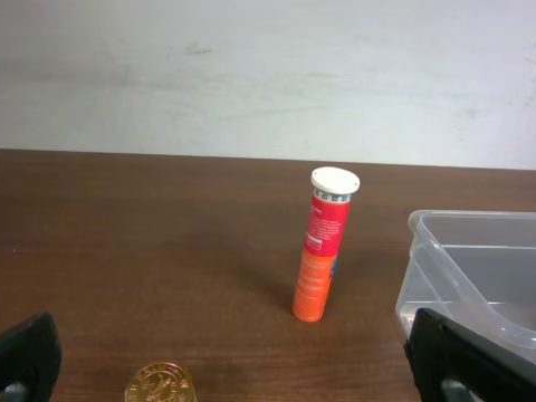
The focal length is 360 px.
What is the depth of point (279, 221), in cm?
46.0
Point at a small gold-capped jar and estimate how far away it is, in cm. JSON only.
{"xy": [161, 384], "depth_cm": 20.6}
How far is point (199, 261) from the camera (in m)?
0.384
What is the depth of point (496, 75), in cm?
57.0
